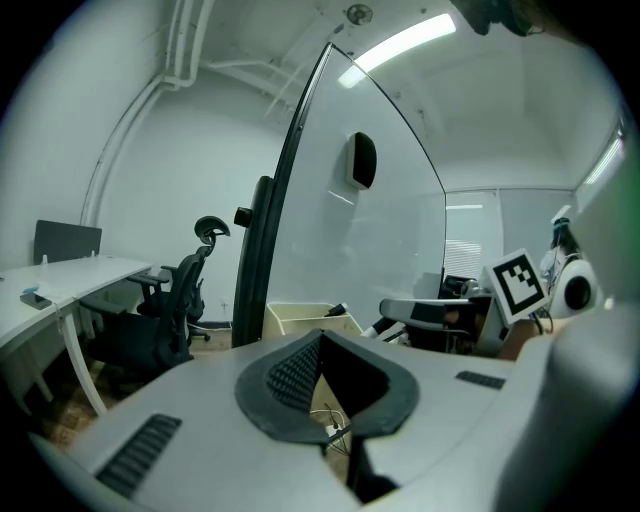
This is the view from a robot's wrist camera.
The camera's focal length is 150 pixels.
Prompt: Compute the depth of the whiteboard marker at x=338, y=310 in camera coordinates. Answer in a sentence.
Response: I'd say 22.9 centimeters.

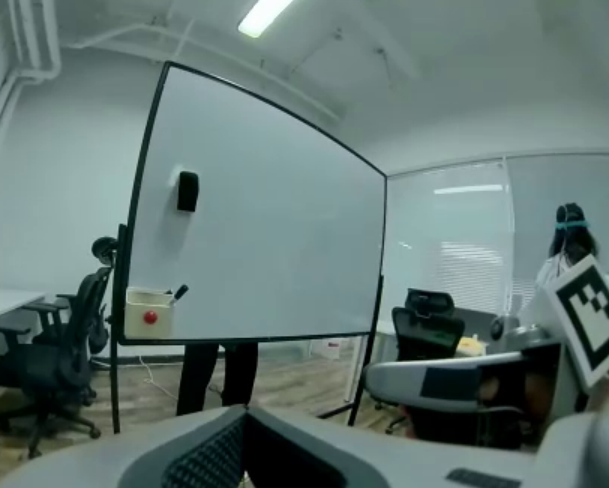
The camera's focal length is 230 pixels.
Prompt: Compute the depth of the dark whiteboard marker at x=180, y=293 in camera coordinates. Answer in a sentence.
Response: I'd say 45.9 centimeters.

